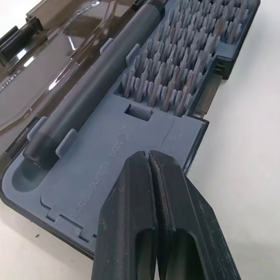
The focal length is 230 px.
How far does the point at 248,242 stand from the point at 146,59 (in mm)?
106

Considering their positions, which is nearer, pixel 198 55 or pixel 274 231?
pixel 274 231

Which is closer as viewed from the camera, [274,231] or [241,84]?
[274,231]

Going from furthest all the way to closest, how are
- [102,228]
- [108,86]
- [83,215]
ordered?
[108,86] → [83,215] → [102,228]

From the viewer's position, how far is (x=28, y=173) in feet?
0.356

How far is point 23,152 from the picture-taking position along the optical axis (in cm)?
10.6

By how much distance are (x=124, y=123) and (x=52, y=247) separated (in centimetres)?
6.8

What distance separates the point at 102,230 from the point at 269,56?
158mm

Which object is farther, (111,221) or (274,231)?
(274,231)

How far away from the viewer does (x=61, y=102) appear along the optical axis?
0.383 ft

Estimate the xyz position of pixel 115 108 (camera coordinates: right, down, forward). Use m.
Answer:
(-0.013, -0.017, 0.124)

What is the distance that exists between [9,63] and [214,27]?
14.7cm

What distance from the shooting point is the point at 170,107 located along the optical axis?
126 millimetres

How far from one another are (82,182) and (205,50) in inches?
3.89

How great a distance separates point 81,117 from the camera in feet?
0.383

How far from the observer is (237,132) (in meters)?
0.128

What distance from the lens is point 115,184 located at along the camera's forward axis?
0.247ft

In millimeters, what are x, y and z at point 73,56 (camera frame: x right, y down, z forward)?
(-49, -61, 165)

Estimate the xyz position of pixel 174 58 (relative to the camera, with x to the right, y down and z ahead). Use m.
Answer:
(0.020, -0.047, 0.134)

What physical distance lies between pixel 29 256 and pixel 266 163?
123 mm

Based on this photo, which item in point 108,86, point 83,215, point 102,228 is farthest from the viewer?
point 108,86

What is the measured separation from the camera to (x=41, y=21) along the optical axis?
185mm

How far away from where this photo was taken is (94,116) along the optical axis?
121 millimetres
